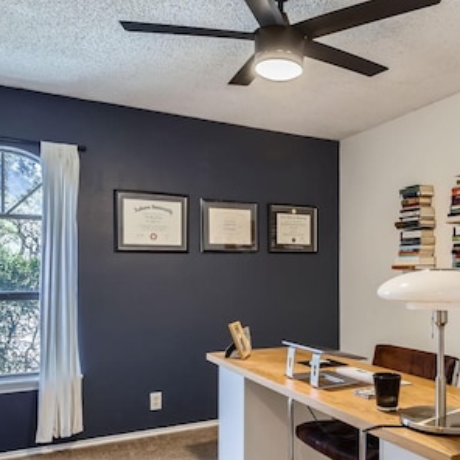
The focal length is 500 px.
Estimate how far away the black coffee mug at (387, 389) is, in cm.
176.2
